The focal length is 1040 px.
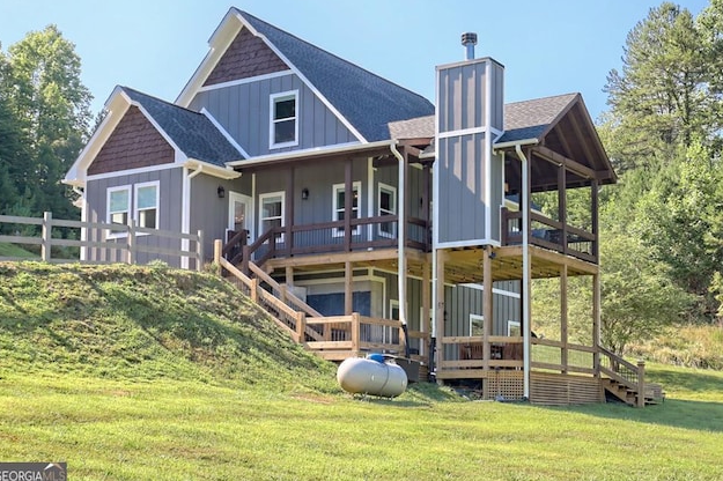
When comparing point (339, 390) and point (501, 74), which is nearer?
point (339, 390)

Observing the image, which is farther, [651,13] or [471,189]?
[651,13]

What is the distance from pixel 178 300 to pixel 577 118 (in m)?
11.0

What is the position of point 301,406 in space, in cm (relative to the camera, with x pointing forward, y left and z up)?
(1602, 93, -255)

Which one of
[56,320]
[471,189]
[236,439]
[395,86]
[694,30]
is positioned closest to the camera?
[236,439]

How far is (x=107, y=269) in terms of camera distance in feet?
70.8

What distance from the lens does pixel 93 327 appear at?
18930 millimetres

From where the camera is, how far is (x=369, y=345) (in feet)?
71.9

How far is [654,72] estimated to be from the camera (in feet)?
192

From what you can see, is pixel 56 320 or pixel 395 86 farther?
pixel 395 86

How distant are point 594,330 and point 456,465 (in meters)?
15.1

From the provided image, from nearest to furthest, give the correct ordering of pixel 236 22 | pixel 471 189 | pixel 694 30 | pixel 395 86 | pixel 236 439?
pixel 236 439 → pixel 471 189 → pixel 236 22 → pixel 395 86 → pixel 694 30

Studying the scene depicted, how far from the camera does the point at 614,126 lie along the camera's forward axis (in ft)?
215

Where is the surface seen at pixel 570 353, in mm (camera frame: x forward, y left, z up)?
(31036, -6245, -3364)

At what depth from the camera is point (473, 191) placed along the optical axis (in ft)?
78.0

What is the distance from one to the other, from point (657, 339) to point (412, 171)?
60.6ft

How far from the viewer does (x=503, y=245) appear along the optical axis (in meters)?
23.9

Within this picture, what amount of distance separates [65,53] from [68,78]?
1.46 m

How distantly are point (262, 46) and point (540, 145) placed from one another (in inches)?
339

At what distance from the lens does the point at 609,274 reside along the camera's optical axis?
36.0 metres

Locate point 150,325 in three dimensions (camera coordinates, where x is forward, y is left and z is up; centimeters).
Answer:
(1982, 401, -162)

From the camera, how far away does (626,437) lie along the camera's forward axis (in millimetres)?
16555

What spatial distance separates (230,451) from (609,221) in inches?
1527
